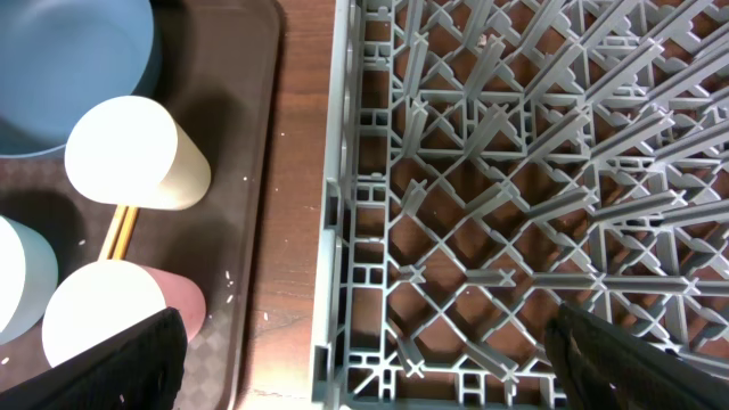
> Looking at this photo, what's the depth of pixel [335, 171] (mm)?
around 227mm
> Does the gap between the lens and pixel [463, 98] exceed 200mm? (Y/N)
Y
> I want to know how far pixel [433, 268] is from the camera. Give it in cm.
around 30.9cm
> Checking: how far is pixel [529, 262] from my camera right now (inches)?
around 12.1in
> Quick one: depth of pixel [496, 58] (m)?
around 0.265m
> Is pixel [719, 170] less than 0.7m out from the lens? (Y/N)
Y
